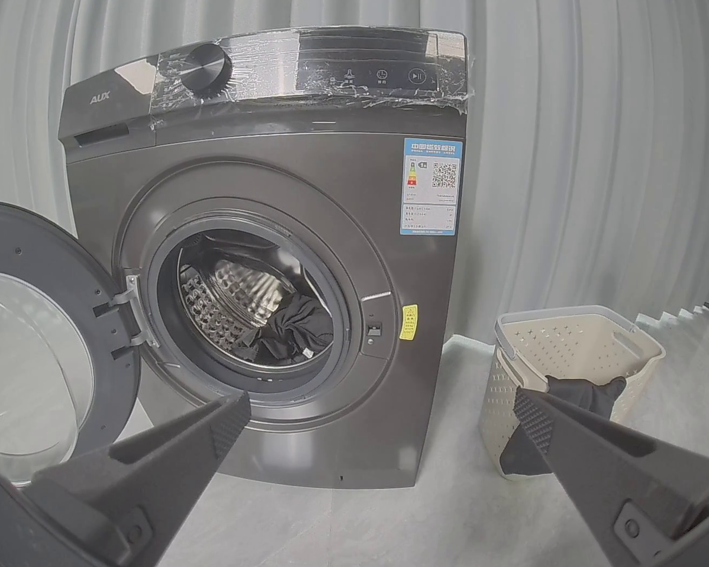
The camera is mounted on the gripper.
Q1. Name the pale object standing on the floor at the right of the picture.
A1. A laundry basket

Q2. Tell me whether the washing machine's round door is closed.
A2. No, the round door is swung open to the left.

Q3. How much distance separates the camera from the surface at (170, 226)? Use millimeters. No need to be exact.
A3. 342 mm

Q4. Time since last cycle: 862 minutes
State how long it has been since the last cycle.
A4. 862 minutes

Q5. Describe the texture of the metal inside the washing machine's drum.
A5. The shiny metal is covered in a dimpled, bumpy pattern.

